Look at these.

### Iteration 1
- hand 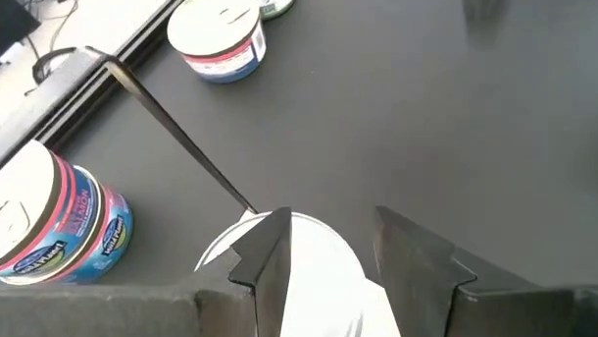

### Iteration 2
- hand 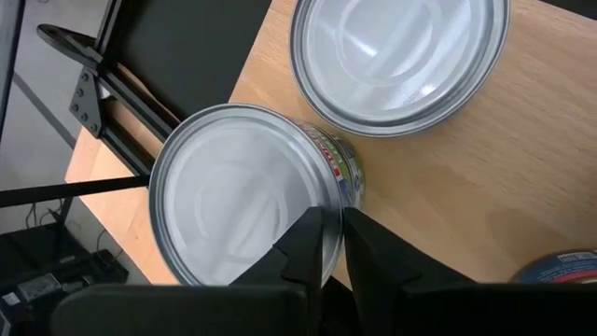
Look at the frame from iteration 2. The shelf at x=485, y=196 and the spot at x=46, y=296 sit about 204.8 centimetres from each other.
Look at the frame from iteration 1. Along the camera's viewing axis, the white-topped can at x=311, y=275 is 12.9 centimetres out.
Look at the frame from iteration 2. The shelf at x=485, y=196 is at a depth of 17.2 centimetres.
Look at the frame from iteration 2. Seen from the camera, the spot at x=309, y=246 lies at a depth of 7.4 centimetres.
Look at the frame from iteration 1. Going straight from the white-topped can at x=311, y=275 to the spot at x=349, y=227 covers 11.1 centimetres.
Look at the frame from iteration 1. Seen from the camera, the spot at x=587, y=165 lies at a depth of 22.8 centimetres.
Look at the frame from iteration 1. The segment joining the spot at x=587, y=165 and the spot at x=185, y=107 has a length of 33.5 centimetres.
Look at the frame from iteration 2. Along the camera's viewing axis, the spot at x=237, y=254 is 11.9 centimetres out.
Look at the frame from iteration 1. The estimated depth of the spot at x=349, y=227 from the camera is 23.5 centimetres.
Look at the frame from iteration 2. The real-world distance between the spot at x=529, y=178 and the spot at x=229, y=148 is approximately 15.9 centimetres.
